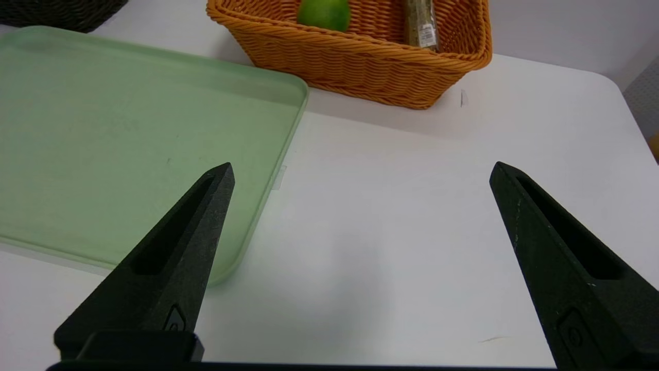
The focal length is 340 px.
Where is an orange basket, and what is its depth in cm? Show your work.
Location: (360, 56)
Edge pixels: (247, 54), (491, 54)
Apparent size = 491 - 247 = 244 px
Real size ~ 26.1 cm
Distance from the camera = focal length * real size / apparent size = 340 * 26.1 / 244 = 36.4 cm
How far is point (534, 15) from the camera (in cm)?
44.5
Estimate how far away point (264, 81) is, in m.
0.404
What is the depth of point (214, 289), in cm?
25.1
